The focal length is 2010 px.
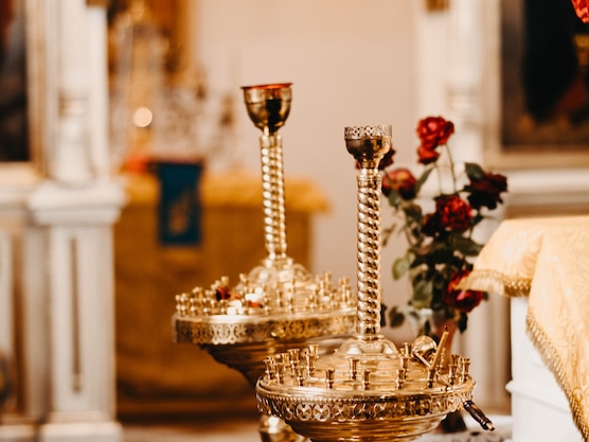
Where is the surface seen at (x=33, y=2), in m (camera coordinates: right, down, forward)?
(-1.19, -1.00, 9.17)

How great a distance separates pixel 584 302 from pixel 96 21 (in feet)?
18.2

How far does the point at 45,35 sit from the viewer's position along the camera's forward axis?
921 cm

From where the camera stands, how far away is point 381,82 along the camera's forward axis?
47.2ft

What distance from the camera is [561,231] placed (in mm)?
4125

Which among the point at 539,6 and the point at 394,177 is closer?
the point at 394,177

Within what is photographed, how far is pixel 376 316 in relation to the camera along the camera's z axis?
10.7ft

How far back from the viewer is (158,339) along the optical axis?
10313 millimetres

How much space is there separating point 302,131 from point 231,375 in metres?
4.07

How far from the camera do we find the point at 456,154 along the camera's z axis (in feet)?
31.7

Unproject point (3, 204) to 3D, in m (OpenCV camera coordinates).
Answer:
(-1.32, -0.08, 9.09)

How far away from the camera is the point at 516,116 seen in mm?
9772

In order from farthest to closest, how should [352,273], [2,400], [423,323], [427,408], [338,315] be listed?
[352,273] → [2,400] → [423,323] → [338,315] → [427,408]

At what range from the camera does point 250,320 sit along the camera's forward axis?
3.91 m

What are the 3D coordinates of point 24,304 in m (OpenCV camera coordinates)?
(-1.24, 0.38, 9.20)

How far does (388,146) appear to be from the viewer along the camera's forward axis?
10.5 feet

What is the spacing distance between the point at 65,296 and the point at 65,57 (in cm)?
108

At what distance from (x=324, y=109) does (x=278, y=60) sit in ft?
1.60

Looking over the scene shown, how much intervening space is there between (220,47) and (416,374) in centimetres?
1110

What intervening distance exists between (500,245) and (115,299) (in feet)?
20.2

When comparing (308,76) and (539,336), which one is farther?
(308,76)

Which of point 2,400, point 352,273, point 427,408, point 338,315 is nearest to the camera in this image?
point 427,408
